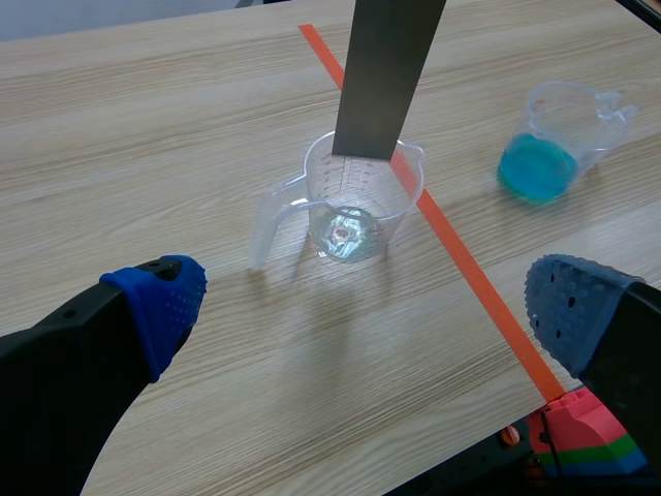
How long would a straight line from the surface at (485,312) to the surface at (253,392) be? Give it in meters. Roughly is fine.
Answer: around 0.21 meters
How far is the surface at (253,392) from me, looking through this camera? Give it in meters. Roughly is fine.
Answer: around 0.31 meters
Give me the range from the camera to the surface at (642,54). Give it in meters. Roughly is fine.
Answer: around 0.60 meters
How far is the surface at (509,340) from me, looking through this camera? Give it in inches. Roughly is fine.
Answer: around 14 inches
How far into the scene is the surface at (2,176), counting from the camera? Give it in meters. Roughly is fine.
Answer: around 0.38 meters
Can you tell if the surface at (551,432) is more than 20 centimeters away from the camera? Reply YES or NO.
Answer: YES
